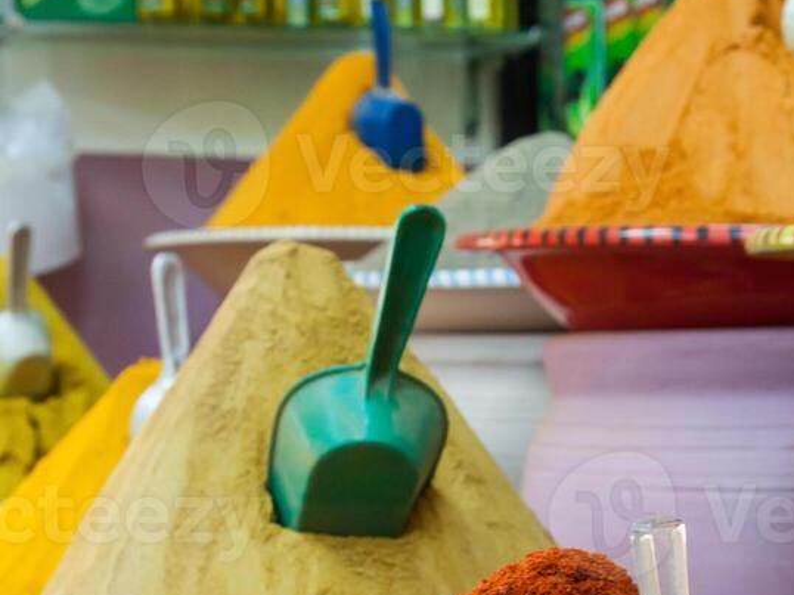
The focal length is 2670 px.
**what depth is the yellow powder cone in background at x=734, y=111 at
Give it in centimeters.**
191.6 cm.

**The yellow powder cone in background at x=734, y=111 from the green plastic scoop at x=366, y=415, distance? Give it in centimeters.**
47.9 cm.

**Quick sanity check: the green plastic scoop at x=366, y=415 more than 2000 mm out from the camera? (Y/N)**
N.

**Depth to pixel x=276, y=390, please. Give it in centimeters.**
166.0 cm.

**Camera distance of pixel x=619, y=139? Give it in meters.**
1.953 m.

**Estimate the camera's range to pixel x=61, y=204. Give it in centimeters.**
372.6 cm.

